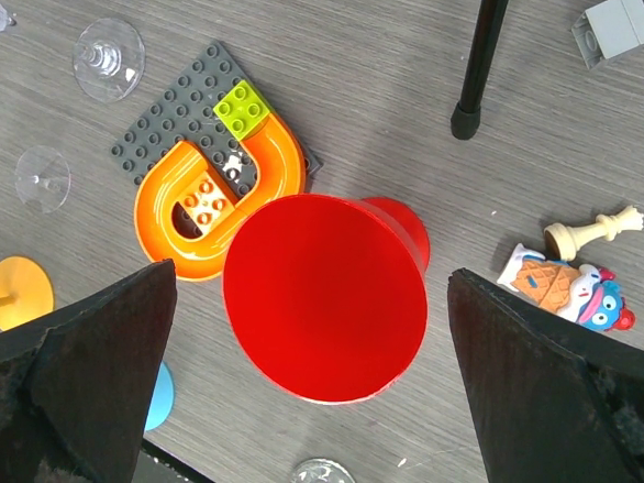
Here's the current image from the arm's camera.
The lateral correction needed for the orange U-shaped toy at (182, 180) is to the left.
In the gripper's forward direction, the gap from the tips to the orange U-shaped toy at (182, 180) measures 164 mm.
